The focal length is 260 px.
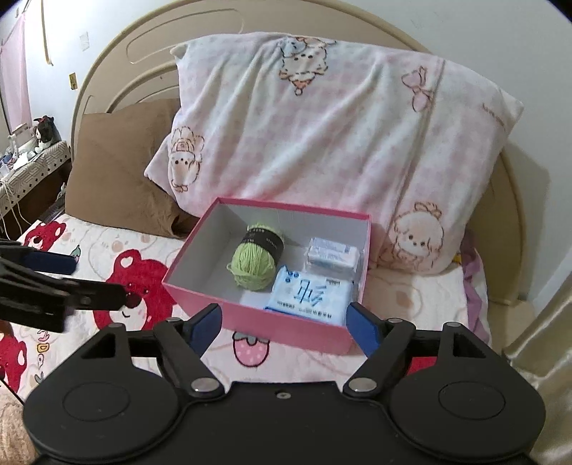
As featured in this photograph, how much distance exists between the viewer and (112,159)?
0.577 metres

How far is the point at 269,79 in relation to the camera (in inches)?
14.70

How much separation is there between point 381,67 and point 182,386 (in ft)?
1.426

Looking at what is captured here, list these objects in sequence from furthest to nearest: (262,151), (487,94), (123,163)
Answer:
(123,163) > (262,151) > (487,94)

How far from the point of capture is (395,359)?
6.6 cm

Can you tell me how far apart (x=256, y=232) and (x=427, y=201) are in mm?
290

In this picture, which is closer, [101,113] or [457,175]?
[457,175]

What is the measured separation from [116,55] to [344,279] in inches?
34.68

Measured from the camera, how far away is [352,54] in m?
0.321

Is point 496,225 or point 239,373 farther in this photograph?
point 496,225

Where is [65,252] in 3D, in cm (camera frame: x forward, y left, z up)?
(57.7, 63.0, -1.5)

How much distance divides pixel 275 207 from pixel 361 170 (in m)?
0.159

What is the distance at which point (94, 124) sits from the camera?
24.88 inches

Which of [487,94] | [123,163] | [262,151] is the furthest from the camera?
[123,163]

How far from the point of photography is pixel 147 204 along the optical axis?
0.557 m

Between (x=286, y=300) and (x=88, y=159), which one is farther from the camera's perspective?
(x=88, y=159)

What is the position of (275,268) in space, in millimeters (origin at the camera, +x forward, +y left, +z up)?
(453, 13, -37)

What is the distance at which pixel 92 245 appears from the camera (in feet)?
1.929

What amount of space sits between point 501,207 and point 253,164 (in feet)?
1.745

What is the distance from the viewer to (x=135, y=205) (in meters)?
0.568

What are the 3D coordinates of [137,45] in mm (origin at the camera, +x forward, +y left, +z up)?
(487, 401, 554)

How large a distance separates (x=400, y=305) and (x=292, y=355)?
0.192 m

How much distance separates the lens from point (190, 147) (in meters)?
0.469
